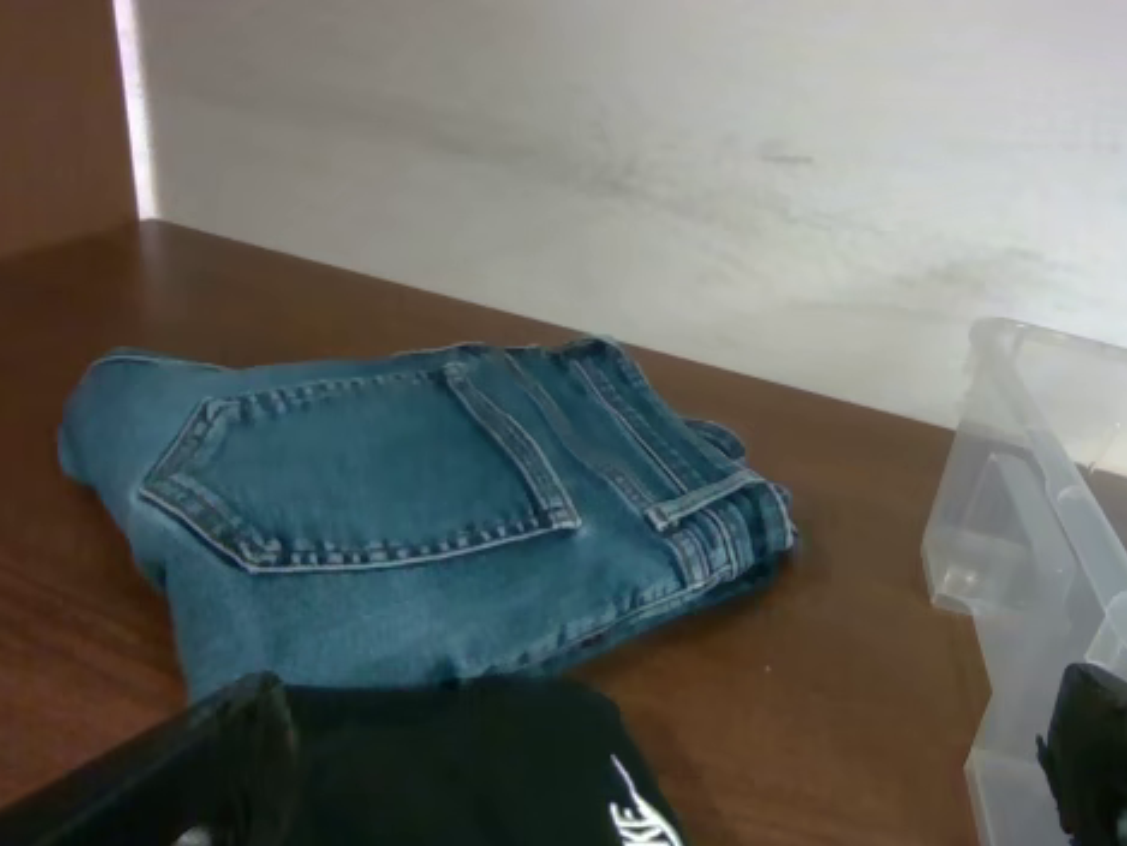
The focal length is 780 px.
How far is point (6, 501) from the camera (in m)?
0.35
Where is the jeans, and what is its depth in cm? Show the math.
Pixel: (419, 517)
Endpoints: (118, 524), (786, 507)
Size in the image = sqrt((786 - 118)^2 + (524 - 507)^2) = 668 px
Real size: about 28.0 cm
Distance = focal length * real size / size in the image = 780 * 28.0 / 668 = 32.7 cm
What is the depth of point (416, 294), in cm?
64.3
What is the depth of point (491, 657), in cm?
28.1
